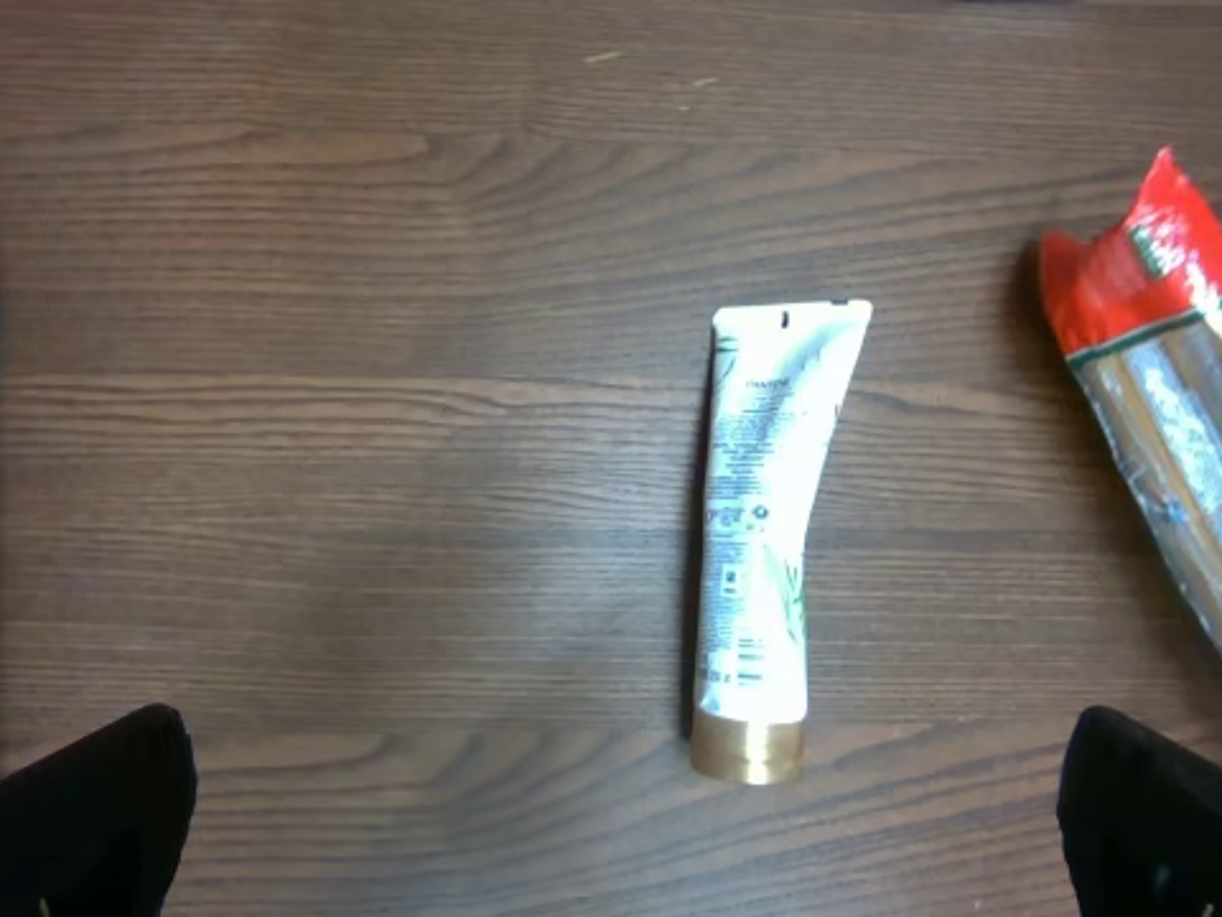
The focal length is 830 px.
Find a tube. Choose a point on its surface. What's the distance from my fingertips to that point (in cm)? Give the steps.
Where the fingertips would meet: pixel (606, 753), depth ≈ 9.5 cm
Tube: pixel (787, 347), depth ≈ 37.2 cm
Forward = object depth − fingertip depth = 37.2 − 9.5 = 27.7 cm
Right of the fingertips ≈ 7.9 cm
Down from the fingertips ≈ -8.5 cm
Straight-line distance = √(forward² + right² + down²) = √(27.7² + 7.9² + (-8.5)²) = 30.0 cm
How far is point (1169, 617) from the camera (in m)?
0.407
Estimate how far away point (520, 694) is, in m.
0.377
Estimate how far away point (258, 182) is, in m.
0.394
